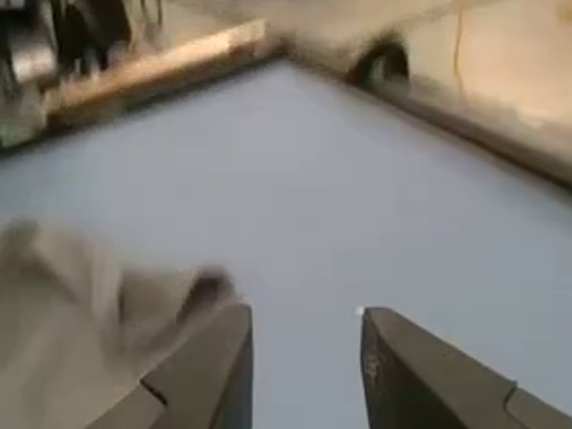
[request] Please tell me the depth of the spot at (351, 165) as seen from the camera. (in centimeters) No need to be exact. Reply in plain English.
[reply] In this image, the depth of the spot at (351, 165) is roughly 60 centimeters.
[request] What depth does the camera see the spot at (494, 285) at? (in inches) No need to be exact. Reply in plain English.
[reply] Looking through the camera, the spot at (494, 285) is about 17 inches away.
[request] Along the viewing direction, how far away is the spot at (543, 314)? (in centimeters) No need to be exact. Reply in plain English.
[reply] The spot at (543, 314) lies at roughly 40 centimeters from the camera.
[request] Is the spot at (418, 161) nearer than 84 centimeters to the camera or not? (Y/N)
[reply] Y
